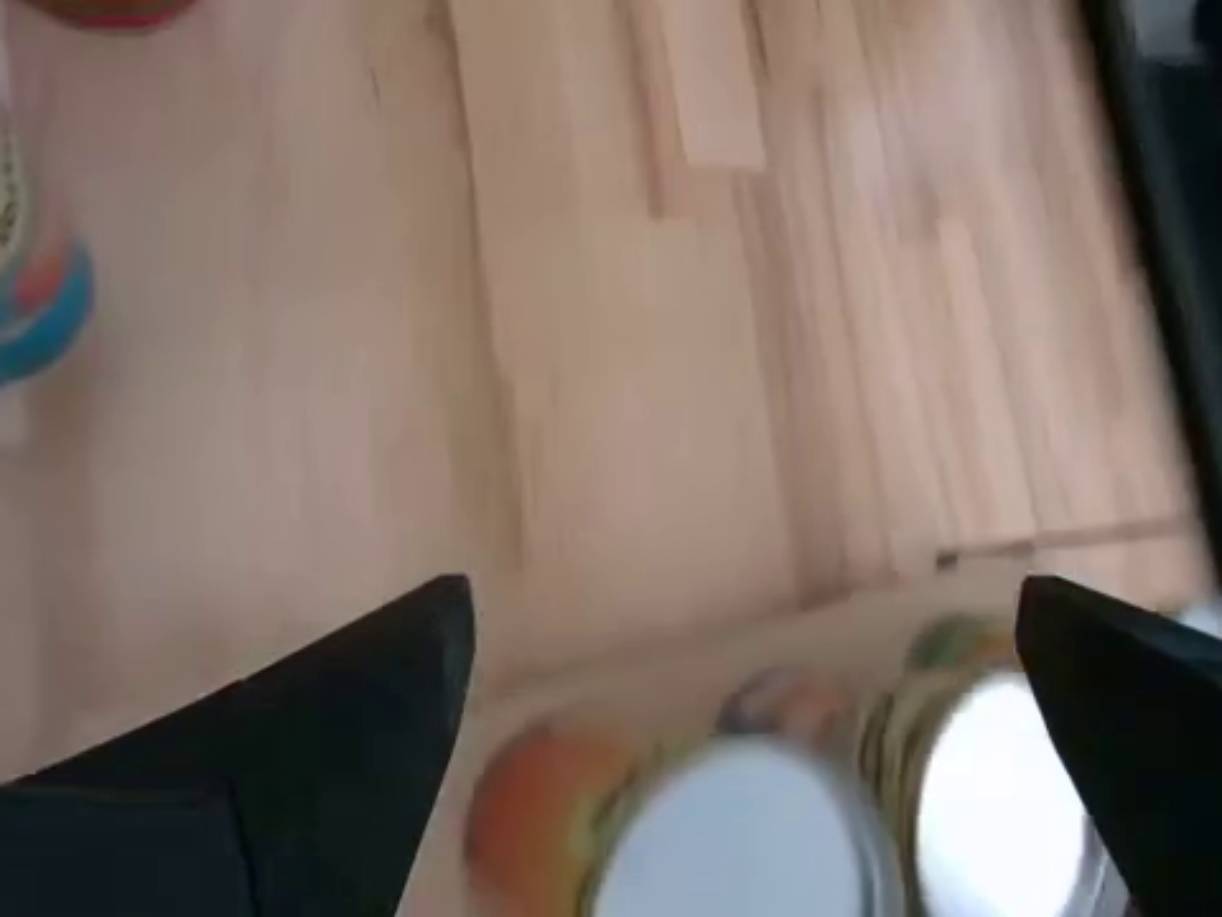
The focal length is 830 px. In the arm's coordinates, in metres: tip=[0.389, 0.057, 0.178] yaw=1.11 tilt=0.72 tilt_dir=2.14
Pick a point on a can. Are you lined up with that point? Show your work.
Can: pixel (622, 829)
Going straight down, the gripper lands at: (478, 639)
Gap right in the image ~ 0.005 m
Gap up in the image ~ -0.039 m
Image right, in the arm's axes = (cos(yaw), sin(yaw)) = (cos(1.11), sin(1.11)) = (0.445, 0.896)
Image up, in the arm's axes = (-sin(yaw), cos(yaw)) = (-0.896, 0.445)
Move = gap right * image right + gap up * image up = 0.005 * (0.445, 0.896) + (-0.039) * (-0.896, 0.445) = (0.037, -0.013) m
Target = tip + move = (0.389, 0.057) + (0.037, -0.013) = (0.426, 0.044) m
Distance to move = sqrt(0.037**2 + (-0.013)**2) = 0.039 m
Lined up (within 0.02 m)? 0.039 >= 0.02, so no
